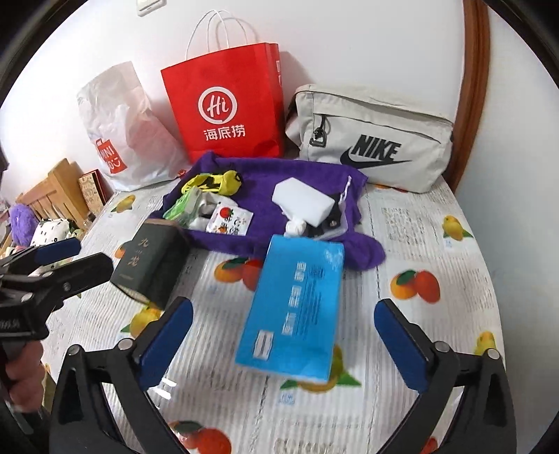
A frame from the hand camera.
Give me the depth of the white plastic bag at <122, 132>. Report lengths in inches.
Around 12.5in.
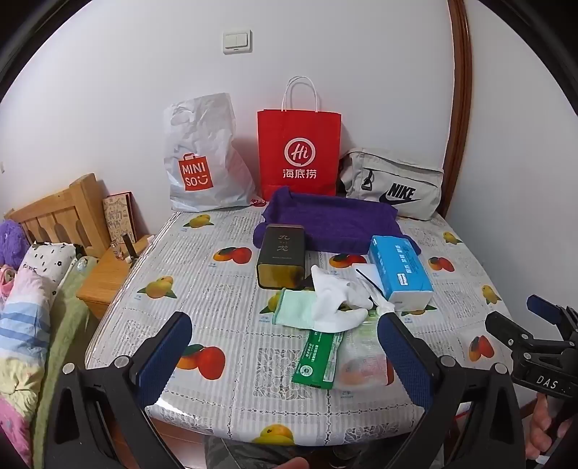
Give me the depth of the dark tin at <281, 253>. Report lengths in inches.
Around 14.9in.
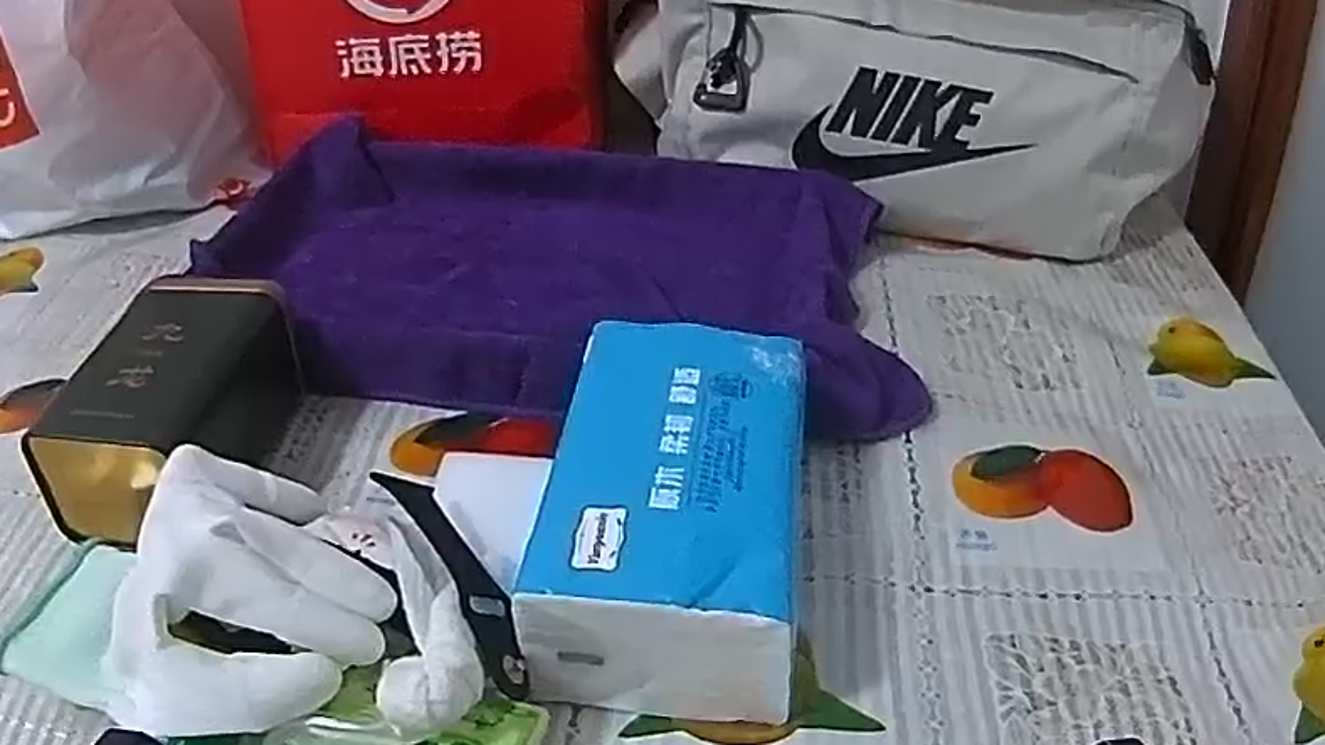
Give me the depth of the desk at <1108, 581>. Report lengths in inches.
Around 15.3in.
